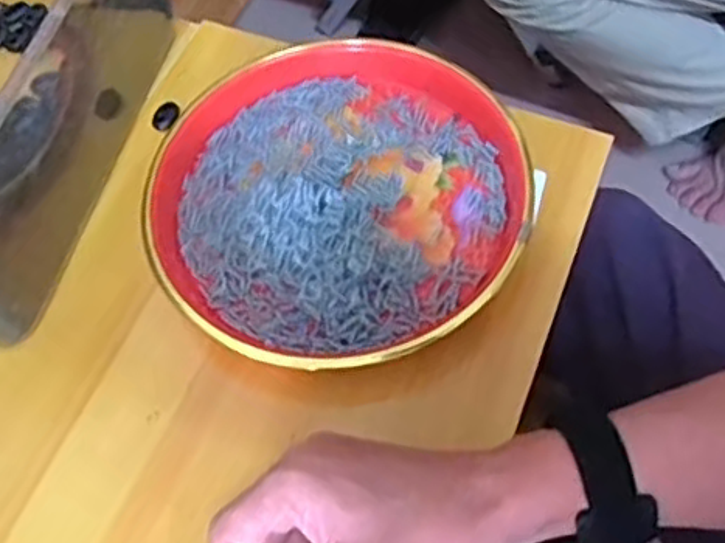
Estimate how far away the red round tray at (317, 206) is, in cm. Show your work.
Opposite edges: (143, 206), (538, 206)
Actual span ≈ 23.4 cm
Span in the image = 538 − 143 = 395 px
Focal length ≈ 870 px
Depth = focal length × actual span ÷ span in the image = 870 × 23.4 ÷ 395 = 51.5 cm
